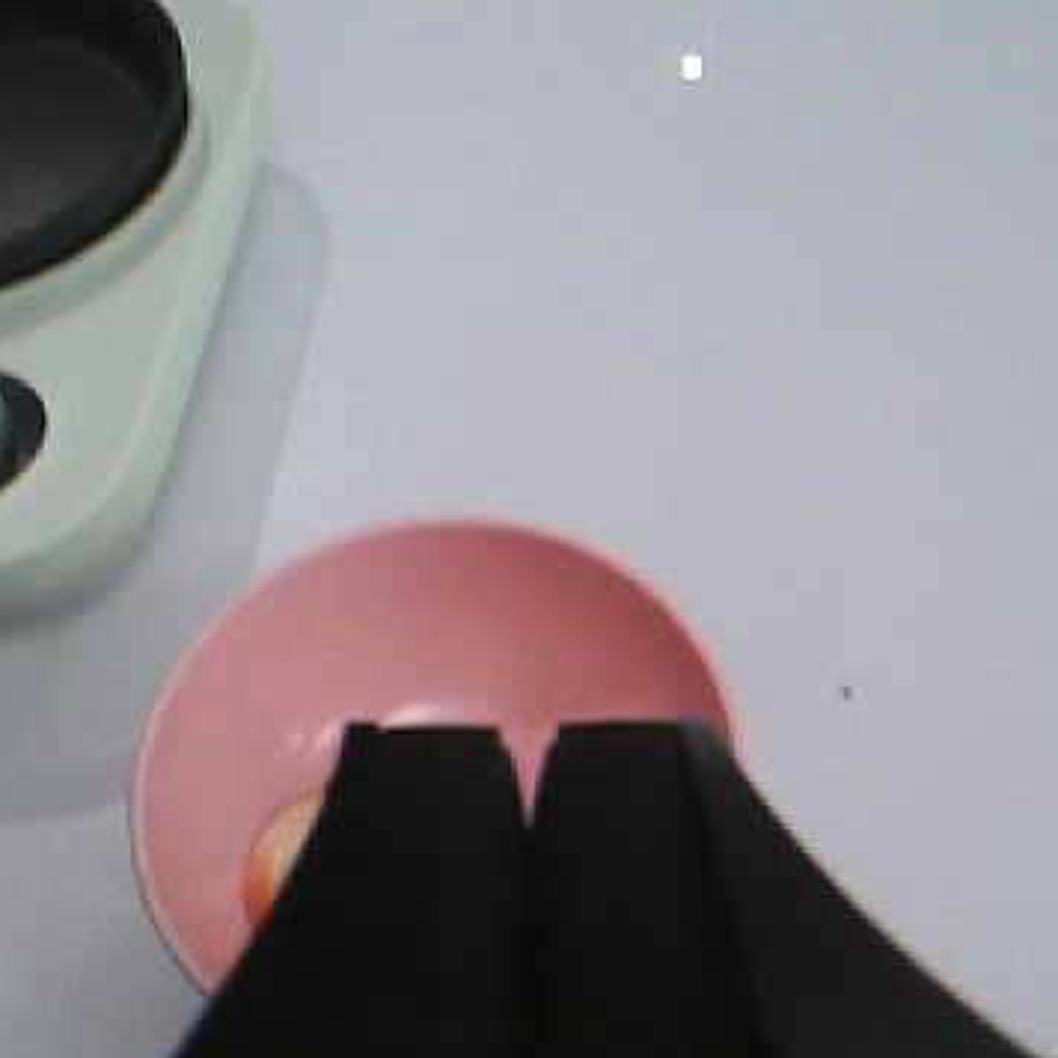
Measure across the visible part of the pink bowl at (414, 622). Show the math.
True span: about 12.6 cm
Opposite edges: (133, 829), (650, 589)
Span in pixels = sqrt((650 - 133)^2 + (829 - 589)^2) = 570 px
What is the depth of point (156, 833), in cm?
31.3
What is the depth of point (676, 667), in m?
0.338
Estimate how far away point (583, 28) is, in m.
0.587
